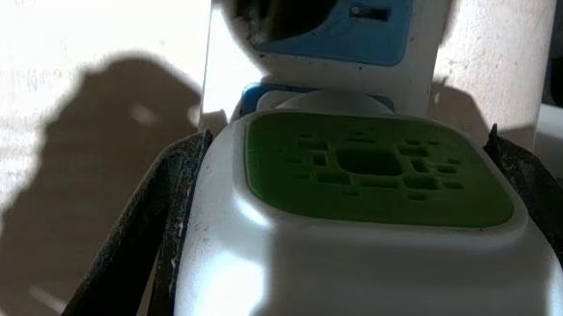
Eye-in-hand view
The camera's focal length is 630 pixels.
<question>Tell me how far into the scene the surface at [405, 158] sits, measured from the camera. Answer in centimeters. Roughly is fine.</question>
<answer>Around 10 cm.</answer>
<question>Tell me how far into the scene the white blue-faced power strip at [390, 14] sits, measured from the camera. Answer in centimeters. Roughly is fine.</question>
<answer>Around 13 cm.</answer>
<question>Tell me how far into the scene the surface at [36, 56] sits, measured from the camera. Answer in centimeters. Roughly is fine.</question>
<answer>Around 18 cm.</answer>
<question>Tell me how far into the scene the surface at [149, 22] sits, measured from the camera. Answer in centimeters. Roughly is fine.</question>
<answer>Around 17 cm.</answer>
